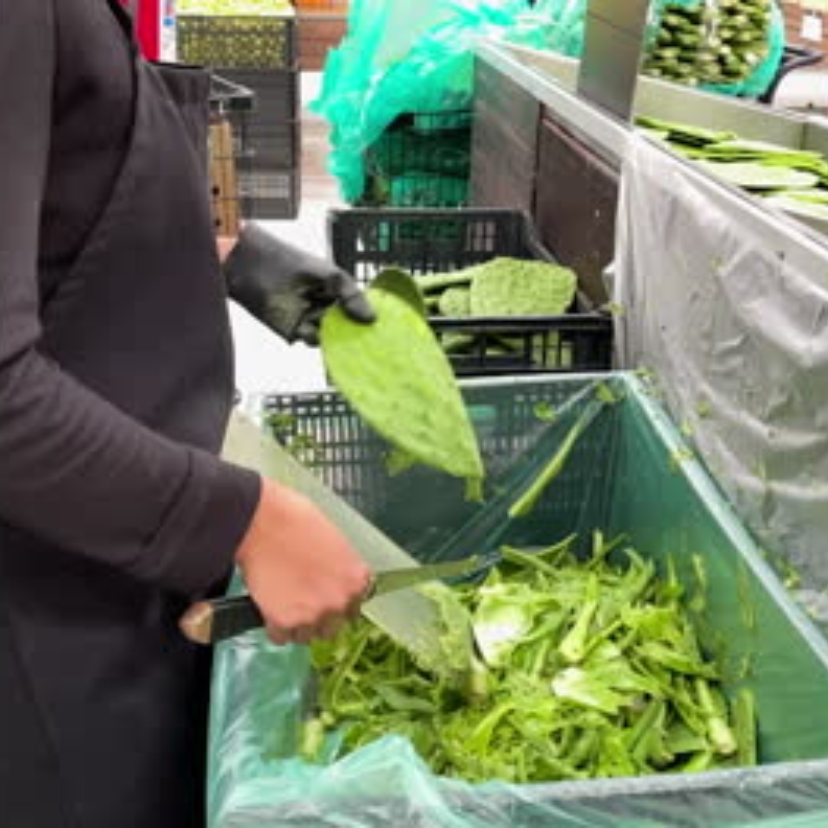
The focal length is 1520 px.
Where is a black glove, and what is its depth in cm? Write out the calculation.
Pixel: (290, 286)
Edges: (230, 258), (371, 321)
Apparent size = √((371 - 230)² + (321 - 258)²) = 154 px
Real size ≈ 16.5 cm
Distance = focal length · real size / apparent size = 1520 · 16.5 / 154 = 162.9 cm
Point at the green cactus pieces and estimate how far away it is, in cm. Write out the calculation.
Pixel: (403, 381)
Edges: (340, 308), (475, 497)
Apparent size = √((475 - 340)² + (497 - 308)²) = 232 px
Real size ≈ 24.6 cm
Distance = focal length · real size / apparent size = 1520 · 24.6 / 232 = 161.2 cm
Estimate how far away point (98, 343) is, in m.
1.39
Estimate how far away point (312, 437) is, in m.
2.01
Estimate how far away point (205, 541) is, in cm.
129.8
